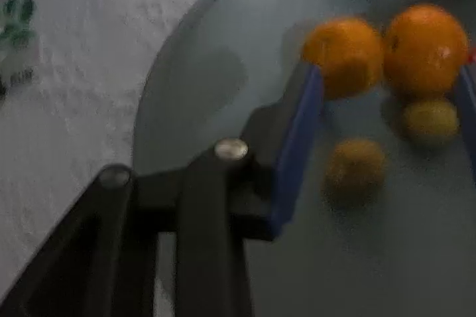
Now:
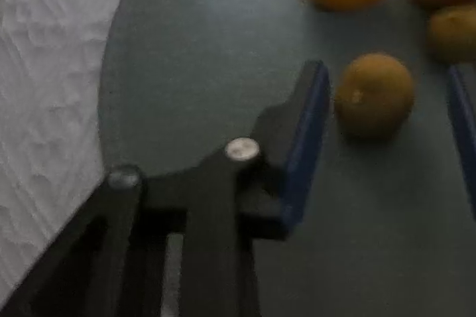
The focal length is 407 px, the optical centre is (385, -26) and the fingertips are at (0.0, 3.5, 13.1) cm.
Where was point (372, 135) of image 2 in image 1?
[353, 200]
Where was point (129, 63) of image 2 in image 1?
[158, 129]
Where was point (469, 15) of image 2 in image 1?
[437, 110]
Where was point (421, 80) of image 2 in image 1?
[396, 157]
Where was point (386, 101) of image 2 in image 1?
[366, 175]
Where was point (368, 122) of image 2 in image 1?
[350, 190]
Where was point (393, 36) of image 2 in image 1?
[375, 120]
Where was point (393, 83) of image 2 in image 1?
[373, 161]
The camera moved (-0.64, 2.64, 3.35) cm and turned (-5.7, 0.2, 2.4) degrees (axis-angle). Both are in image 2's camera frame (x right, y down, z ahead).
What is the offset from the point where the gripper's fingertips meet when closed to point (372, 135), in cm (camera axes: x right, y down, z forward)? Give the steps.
Match in image 1: (353, 200)
Lens distortion: too large to triangulate
Estimated depth ≈ 12.3 cm
Right of the camera ≈ -0.4 cm
Down from the camera ≈ 5.2 cm
Offset = (right, down, depth) − fingertips = (-0.4, 5.2, 12.3) − (0.0, 3.5, 13.1) = (-0.4, 1.7, -0.8) cm
Between the fingers? maybe
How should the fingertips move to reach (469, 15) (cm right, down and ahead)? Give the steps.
Match in image 1: (437, 110)
Lens distortion: too large to triangulate
Estimated depth ≈ 14.4 cm
Right of the camera = (x − centre x) × depth ÷ focal length = (469 − 385) × 14.4 ÷ 407 = 3.0 cm
Down from the camera = (y − centre y) × depth ÷ focal length = (15 − (-26)) × 14.4 ÷ 407 = 1.5 cm
Offset = (right, down, depth) − fingertips = (3.0, 1.5, 14.4) − (0.0, 3.5, 13.1) = (3.0, -2.0, 1.3) cm
Between the fingers? no
